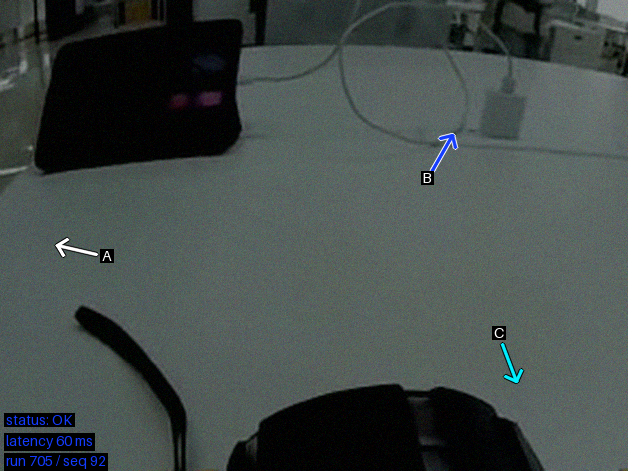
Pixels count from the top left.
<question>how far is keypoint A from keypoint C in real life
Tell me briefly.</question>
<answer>Best guess: 346mm.</answer>
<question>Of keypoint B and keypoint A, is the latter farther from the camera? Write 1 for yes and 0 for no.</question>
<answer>0</answer>
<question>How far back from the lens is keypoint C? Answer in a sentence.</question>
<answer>It's 201mm away.</answer>
